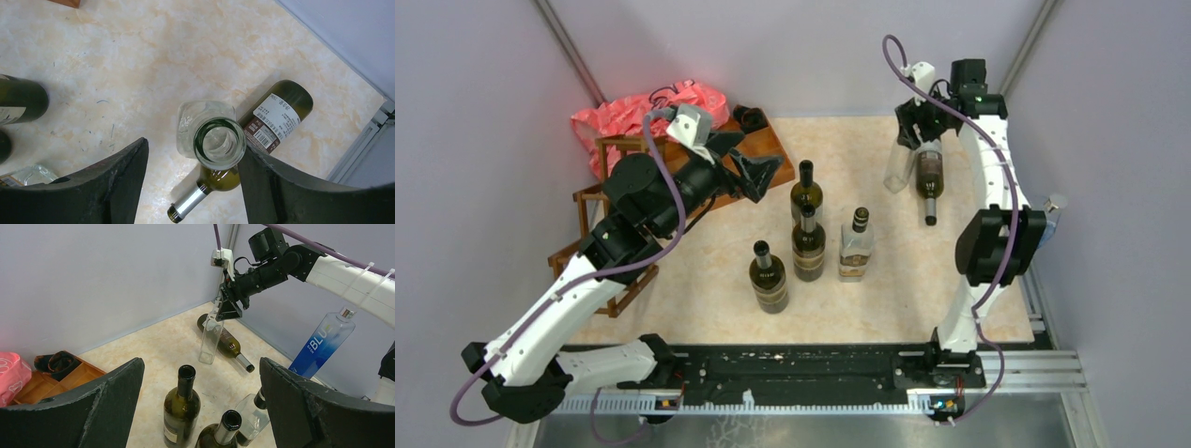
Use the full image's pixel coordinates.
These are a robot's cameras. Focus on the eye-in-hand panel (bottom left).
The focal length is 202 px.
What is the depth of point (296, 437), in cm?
9.2
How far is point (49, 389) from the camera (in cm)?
57.1
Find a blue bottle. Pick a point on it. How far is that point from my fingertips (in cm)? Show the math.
Where the fingertips would meet: at (200, 362), depth ≈ 14.9 cm
Blue bottle: at (323, 342), depth ≈ 58.1 cm
Ahead = object depth - fingertip depth = 58.1 - 14.9 = 43.2 cm
Right of the fingertips ≈ 35.8 cm
Down from the fingertips ≈ 0.2 cm
Total distance = sqrt(ahead^2 + right^2 + down^2) = sqrt(43.2^2 + 35.8^2 + 0.2^2) = 56.1 cm
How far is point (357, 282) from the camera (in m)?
0.332
